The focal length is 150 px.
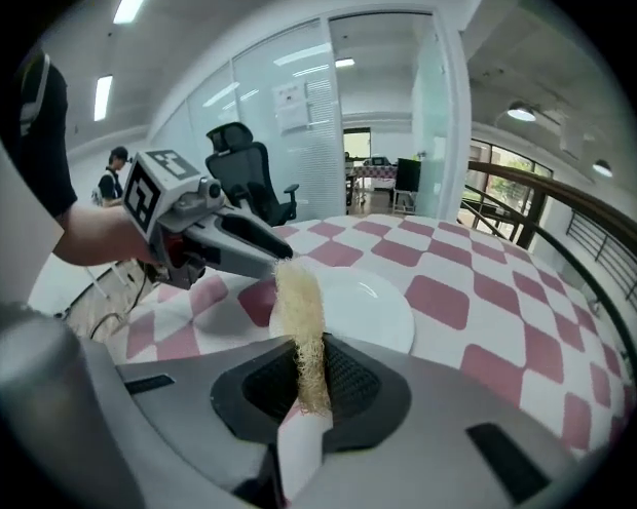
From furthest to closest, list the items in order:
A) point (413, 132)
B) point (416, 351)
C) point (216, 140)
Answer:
point (413, 132) → point (216, 140) → point (416, 351)

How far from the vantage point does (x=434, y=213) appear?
120.8 cm

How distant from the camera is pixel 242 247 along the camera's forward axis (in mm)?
141

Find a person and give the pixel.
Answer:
(115, 170)

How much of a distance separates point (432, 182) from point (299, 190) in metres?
1.346

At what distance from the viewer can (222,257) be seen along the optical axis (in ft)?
0.438

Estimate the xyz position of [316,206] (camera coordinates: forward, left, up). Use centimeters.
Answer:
(154.8, 1.6, 49.2)

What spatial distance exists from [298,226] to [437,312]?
351 millimetres

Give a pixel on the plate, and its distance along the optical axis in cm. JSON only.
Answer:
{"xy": [368, 308], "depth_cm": 16.8}

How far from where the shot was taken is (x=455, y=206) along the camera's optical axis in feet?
3.320

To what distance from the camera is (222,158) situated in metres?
0.793

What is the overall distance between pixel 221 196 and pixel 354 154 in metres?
4.057

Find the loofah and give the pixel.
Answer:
(299, 319)

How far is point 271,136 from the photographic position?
124.8cm

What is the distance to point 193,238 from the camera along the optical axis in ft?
0.391

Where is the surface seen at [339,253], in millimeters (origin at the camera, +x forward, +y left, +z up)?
(277, -38, 1)

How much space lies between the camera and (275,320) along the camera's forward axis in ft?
0.520

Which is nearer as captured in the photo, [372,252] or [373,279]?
[373,279]

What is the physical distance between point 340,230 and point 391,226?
0.422 feet

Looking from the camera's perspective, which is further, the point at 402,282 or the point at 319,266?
the point at 319,266
